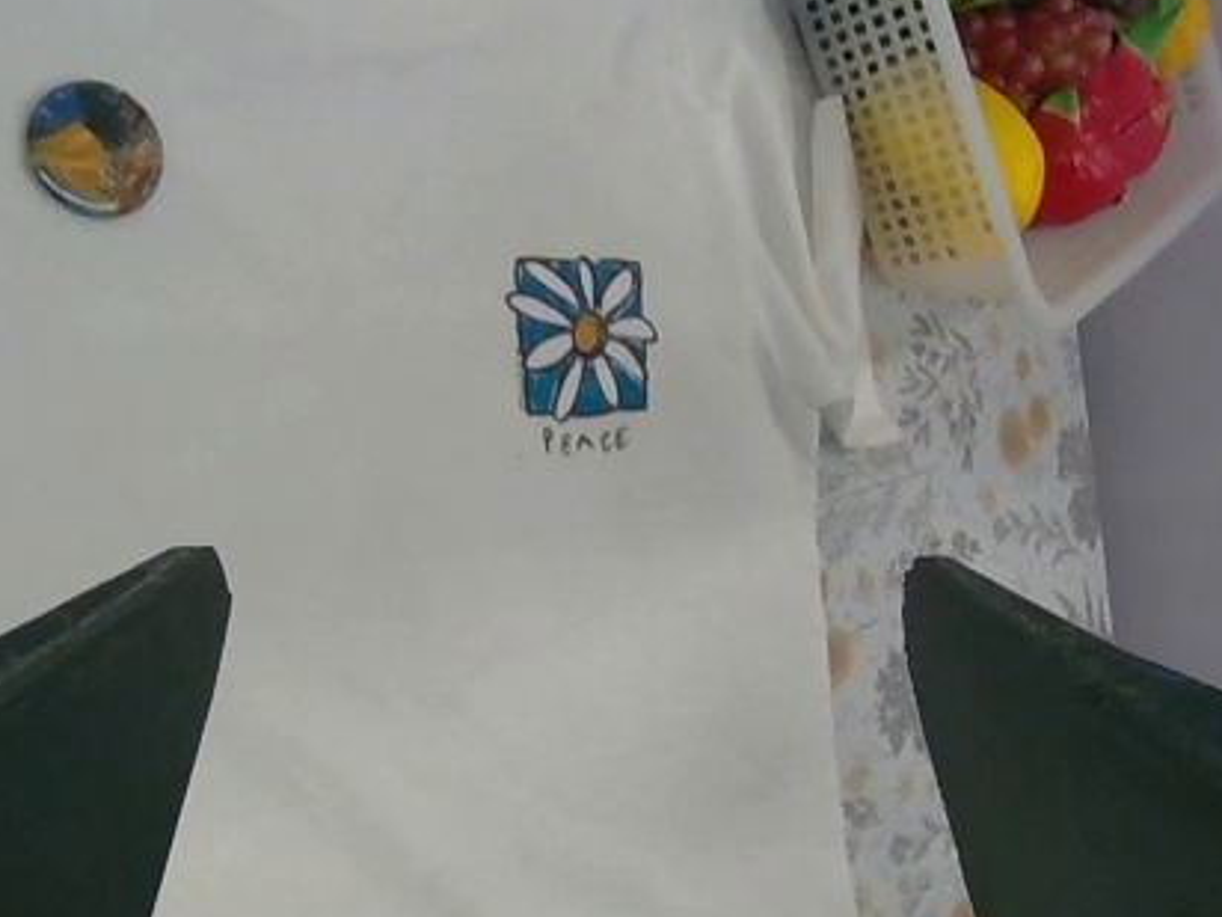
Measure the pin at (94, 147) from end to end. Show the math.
True size: about 4.4 cm
Endpoints: (94, 81), (94, 215)
Apparent size = 215 - 81 = 134 px
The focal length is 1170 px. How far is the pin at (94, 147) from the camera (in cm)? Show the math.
Depth = focal length * true size / apparent size = 1170 * 4.4 / 134 = 38.4 cm
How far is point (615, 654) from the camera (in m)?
0.506
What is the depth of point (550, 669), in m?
0.482
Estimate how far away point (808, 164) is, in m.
0.627
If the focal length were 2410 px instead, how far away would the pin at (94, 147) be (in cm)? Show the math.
Depth = focal length * true size / apparent size = 2410 * 4.4 / 134 = 79.1 cm
